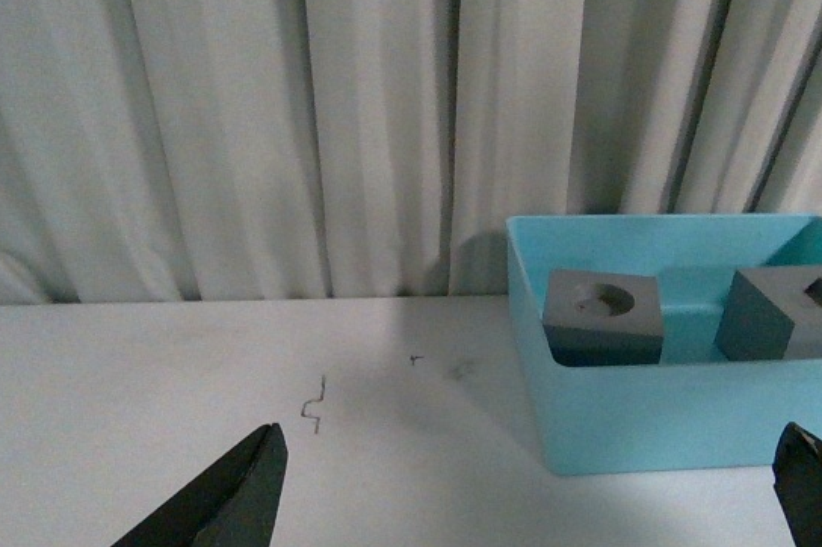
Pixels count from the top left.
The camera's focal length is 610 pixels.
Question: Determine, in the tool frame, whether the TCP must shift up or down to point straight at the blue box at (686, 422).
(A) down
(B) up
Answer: (A)

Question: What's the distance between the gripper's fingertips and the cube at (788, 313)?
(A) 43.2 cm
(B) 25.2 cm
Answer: (A)

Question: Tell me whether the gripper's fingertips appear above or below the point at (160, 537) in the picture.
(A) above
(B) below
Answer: (A)

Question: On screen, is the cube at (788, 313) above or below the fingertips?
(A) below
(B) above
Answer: (B)

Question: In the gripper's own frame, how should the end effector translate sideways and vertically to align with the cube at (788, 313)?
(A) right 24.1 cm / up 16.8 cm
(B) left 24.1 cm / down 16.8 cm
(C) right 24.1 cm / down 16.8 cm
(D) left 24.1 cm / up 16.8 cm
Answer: (C)

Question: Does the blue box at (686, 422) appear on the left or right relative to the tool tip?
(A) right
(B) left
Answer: (A)

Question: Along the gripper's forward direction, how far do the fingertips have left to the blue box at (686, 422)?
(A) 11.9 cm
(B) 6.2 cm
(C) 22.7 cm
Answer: (C)

